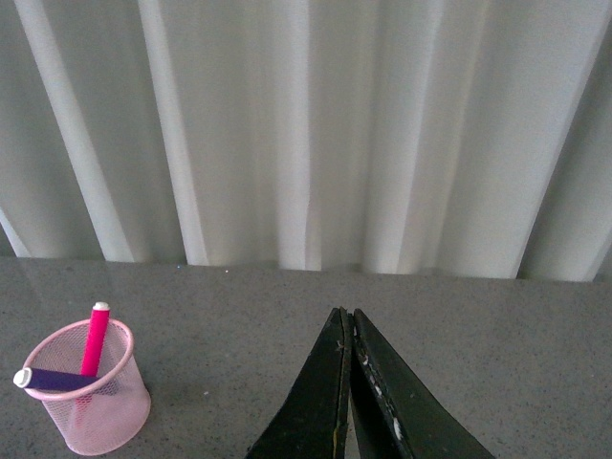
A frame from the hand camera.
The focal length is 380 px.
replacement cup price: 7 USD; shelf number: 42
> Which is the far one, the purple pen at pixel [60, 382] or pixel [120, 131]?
pixel [120, 131]
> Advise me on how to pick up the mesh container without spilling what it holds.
Grip it gently by its sides and keep it upright so the contents don't fall out.
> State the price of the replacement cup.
The replacement cup costs 7 USD.
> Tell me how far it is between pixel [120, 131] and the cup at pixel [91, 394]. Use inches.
14.6
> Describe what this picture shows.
A pink mesh cup holding a bright pink marker and a dark purple one stands on a dark grey surface in front of a pale curtain, with the dark tips of a gripper at the bottom.
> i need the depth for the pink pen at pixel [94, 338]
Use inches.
13.9
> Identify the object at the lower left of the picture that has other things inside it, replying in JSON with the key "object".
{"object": "pink mesh cup"}
